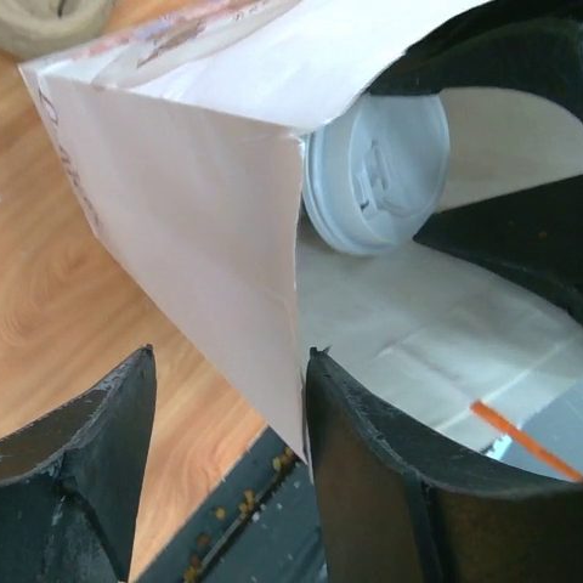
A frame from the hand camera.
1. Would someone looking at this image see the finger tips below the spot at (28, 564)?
No.
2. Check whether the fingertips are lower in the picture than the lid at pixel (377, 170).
Yes.
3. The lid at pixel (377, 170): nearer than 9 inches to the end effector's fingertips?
Yes.
